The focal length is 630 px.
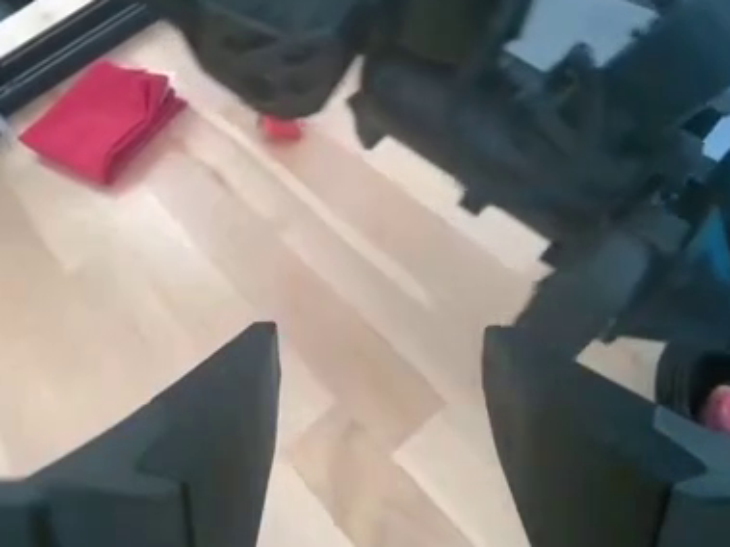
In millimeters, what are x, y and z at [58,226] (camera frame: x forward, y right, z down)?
(521, -263, -41)

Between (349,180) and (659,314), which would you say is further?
(349,180)

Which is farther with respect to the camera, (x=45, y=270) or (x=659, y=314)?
(x=45, y=270)

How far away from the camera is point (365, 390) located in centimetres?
40.5

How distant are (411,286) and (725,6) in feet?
0.88

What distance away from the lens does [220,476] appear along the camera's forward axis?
0.07 metres

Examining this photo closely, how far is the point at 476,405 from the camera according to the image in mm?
387

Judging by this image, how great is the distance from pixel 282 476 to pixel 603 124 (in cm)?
27.0

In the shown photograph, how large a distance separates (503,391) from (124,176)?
20.10 inches

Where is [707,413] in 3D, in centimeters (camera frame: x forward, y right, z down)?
(32.6, 17.1, 7.0)

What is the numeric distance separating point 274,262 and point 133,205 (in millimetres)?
145

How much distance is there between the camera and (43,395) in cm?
43.1

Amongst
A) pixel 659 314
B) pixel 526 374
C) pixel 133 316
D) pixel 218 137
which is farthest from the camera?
pixel 218 137

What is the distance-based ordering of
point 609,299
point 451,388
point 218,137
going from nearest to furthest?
point 609,299
point 451,388
point 218,137

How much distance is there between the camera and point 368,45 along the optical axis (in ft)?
0.87

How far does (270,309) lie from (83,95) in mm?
307

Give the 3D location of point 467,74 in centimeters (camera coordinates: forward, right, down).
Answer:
(25.4, 4.1, -8.0)

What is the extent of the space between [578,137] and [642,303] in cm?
6.6

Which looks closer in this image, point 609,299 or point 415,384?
point 609,299

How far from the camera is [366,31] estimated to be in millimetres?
258

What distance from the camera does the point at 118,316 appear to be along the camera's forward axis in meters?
0.46

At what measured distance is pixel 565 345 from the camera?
8.58 inches

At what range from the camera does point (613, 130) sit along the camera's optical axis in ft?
0.75
